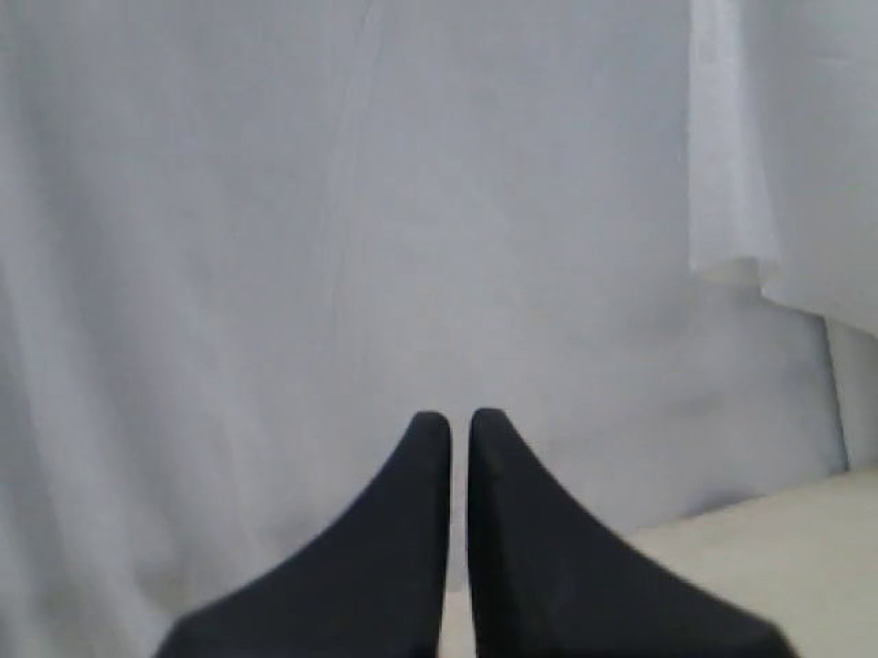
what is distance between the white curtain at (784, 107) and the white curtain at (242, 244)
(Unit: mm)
around 544 mm
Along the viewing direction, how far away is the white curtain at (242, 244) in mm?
around 722 mm
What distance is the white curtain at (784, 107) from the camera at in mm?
around 618 mm
